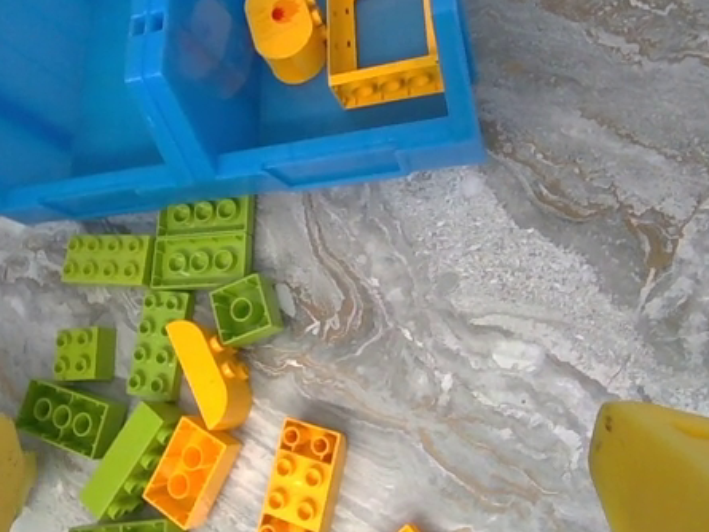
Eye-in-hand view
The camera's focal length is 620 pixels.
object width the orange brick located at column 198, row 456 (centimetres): 3.6
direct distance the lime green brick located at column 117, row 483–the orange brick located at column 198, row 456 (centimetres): 4.5
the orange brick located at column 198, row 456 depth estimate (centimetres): 33.8
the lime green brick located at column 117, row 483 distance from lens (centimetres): 33.3
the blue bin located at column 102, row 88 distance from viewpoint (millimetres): 466
